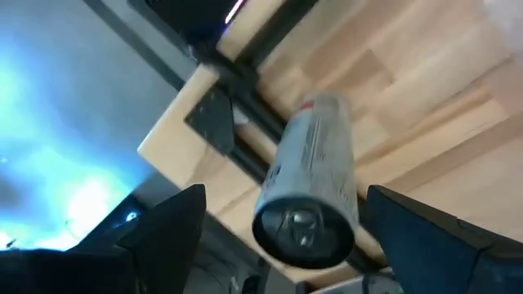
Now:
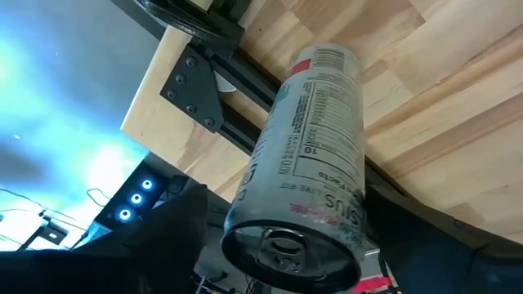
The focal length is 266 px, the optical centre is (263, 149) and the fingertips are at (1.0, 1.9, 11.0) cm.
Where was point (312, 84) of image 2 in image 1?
[317, 117]
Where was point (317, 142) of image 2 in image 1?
[324, 153]
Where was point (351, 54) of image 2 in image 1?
[342, 100]
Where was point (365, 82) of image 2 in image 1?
[354, 122]
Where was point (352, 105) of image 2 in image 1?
[346, 134]
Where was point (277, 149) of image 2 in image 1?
[297, 155]
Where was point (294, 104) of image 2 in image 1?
[305, 129]
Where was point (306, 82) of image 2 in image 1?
[313, 115]
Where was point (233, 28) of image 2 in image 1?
[252, 74]
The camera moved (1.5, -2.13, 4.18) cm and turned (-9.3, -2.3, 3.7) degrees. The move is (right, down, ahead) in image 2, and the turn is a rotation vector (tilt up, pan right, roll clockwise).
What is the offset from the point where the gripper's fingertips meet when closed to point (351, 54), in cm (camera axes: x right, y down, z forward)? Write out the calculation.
In image 1: (342, 100)
Lens distortion: small
With the camera's turn undone = (342, 100) rotated by (9.3, 2.3, -3.7) degrees = (353, 47)
Parallax in y = 47 − 54 = -7 px, too small to triangulate
Depth by eye ≈ 19.1 cm
Right of the camera = (x − centre x) × depth / focal length = (351 − 263) × 19.1 / 266 = 6.3 cm
Down from the camera = (y − centre y) × depth / focal length = (54 − 149) × 19.1 / 266 = -6.8 cm
Offset = (right, down, depth) − fingertips = (6.3, -6.8, 19.1) − (1.0, 1.9, 11.0) = (5.3, -8.7, 8.1) cm
Between the fingers? no
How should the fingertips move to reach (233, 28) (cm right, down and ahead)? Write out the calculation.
In image 1: (252, 74)
Lens distortion: small
With the camera's turn undone = (252, 74) rotated by (9.3, 2.3, -3.7) degrees = (256, 25)
Parallax in x = 256 − 233 = 23 px
Pixels from centre = 256 − 263 = -7 px
Depth = (focal length × move right − pixels from centre × move ahead) / parallax = (266 × 1.5 − (-7) × 4.18) / 23 = (399 − (-29.26)) / 23 = 428.26 / 23 = 18.6 cm
Right of the camera = (x − centre x) × depth / focal length = (233 − 263) × 18.6 / 266 = -2.1 cm
Down from the camera = (y − centre y) × depth / focal length = (28 − 149) × 18.6 / 266 = -8.5 cm
Offset = (right, down, depth) − fingertips = (-2.1, -8.5, 18.6) − (1.0, 1.9, 11.0) = (-3.1, -10.4, 7.6) cm
Between the fingers? no
